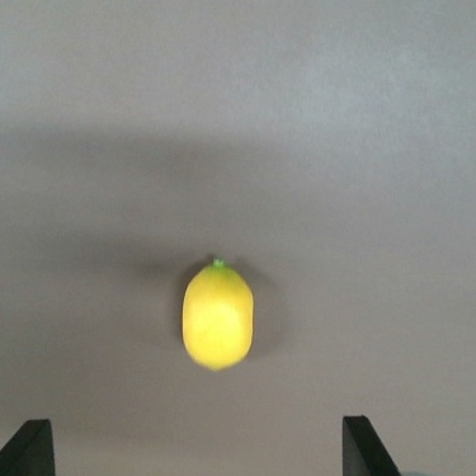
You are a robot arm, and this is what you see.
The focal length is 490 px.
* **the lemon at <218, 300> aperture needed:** 0.06 metres
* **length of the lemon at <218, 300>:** 0.09 metres
